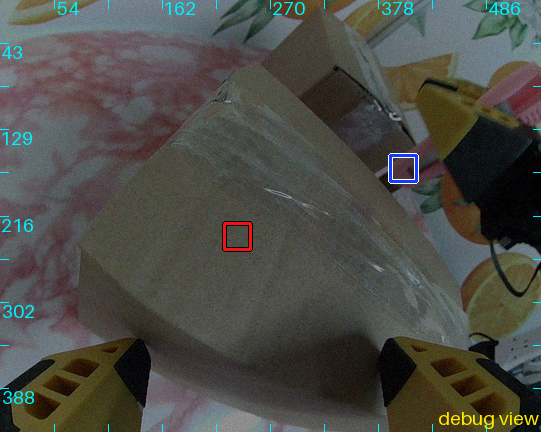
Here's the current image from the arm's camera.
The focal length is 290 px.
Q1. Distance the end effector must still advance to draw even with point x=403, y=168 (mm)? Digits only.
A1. 104

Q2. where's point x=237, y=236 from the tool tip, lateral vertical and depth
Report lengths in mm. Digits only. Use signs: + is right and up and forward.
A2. [-2, 38, 13]

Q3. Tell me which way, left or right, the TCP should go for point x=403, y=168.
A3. right

